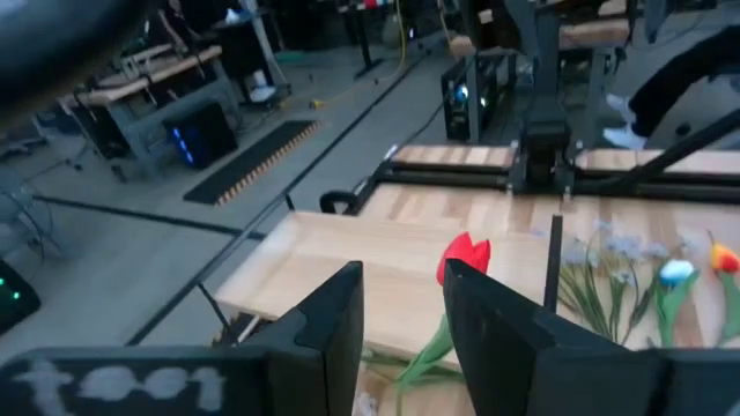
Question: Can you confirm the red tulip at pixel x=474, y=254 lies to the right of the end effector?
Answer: Yes.

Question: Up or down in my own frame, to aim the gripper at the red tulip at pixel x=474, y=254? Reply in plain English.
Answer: To aim directly at the red tulip at pixel x=474, y=254, the end effector must shift, in its own frame, down.

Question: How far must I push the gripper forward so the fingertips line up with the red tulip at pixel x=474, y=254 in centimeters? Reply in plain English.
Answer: For the fingertips to be even with the red tulip at pixel x=474, y=254, the arm must advance 14.5 cm.

